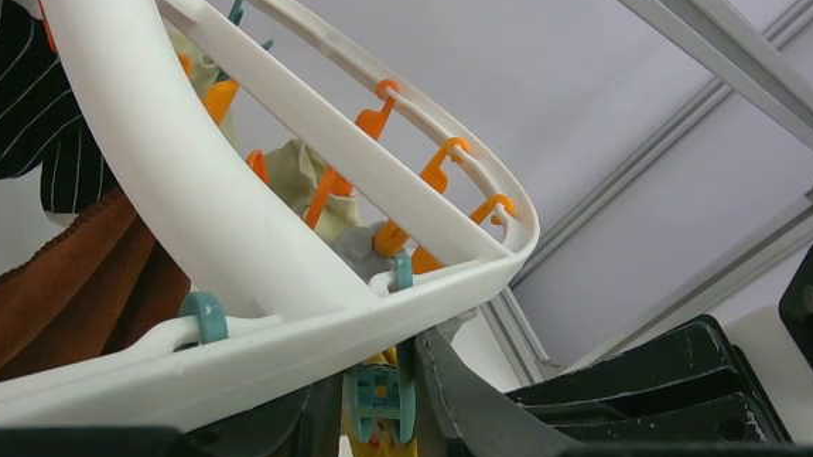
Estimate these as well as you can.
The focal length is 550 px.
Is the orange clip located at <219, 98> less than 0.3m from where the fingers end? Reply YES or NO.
YES

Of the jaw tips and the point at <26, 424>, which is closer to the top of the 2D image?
the jaw tips

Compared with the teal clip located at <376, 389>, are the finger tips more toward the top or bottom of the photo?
top

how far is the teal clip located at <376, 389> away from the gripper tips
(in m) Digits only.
0.015

